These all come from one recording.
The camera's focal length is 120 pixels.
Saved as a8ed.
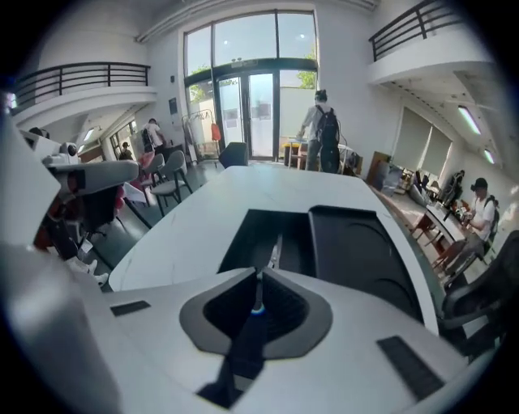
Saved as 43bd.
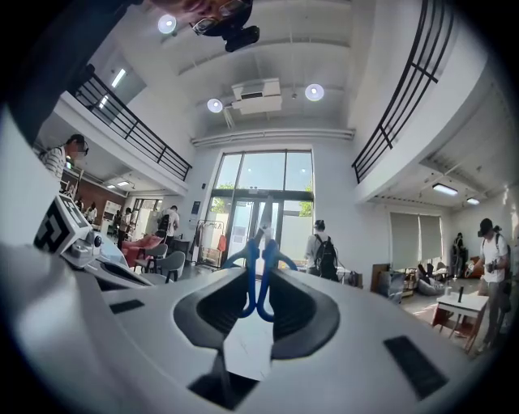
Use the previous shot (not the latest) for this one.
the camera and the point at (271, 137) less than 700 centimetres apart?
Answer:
yes
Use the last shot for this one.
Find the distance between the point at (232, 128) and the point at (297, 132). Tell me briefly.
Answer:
Estimated: 262 centimetres.
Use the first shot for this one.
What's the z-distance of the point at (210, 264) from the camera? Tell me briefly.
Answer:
It's roughly 22 centimetres from the lens.
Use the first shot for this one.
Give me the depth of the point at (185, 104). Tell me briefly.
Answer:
The point at (185, 104) sits about 249 centimetres away.
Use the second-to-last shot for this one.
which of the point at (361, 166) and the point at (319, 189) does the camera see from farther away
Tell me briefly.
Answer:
The point at (361, 166), it's more distant.
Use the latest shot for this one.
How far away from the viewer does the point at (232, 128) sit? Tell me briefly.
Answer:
Close to 450 centimetres.
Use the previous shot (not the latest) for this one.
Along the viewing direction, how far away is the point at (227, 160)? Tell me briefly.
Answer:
Approximately 131 centimetres.
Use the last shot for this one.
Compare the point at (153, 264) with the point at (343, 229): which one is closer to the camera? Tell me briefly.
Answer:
The point at (153, 264) sits closer.
